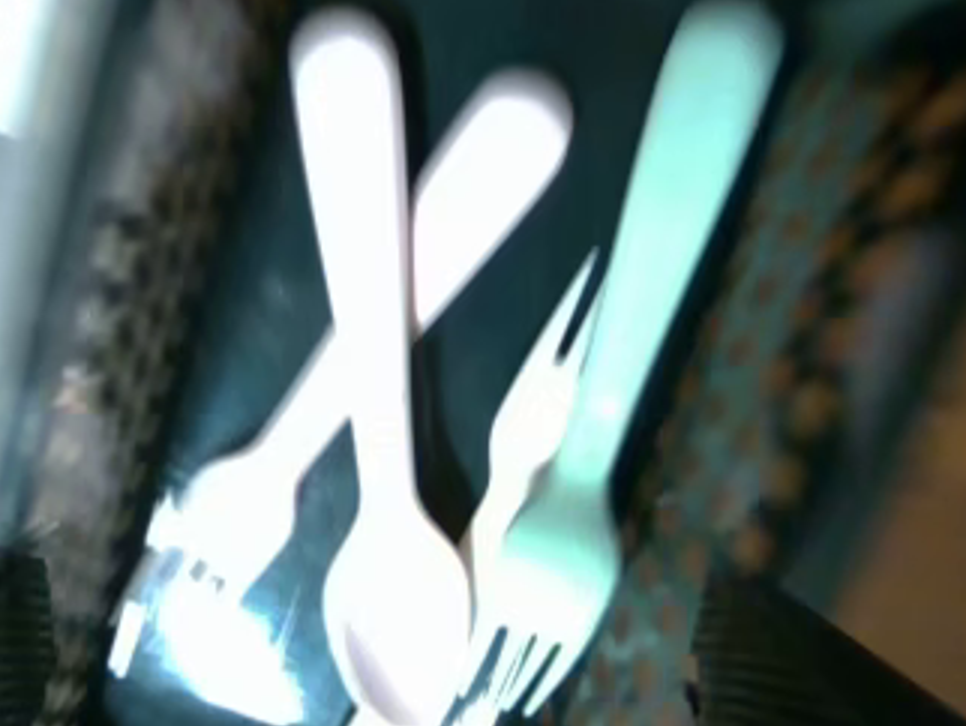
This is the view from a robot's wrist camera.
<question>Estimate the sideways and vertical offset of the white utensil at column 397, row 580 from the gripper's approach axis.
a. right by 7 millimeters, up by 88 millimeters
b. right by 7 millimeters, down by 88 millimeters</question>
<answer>b. right by 7 millimeters, down by 88 millimeters</answer>
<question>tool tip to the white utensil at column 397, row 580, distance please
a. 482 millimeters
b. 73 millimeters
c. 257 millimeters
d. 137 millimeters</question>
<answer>d. 137 millimeters</answer>
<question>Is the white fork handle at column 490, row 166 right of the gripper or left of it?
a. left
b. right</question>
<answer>b. right</answer>
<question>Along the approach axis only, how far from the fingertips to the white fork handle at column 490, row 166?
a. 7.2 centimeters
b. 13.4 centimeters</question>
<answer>b. 13.4 centimeters</answer>
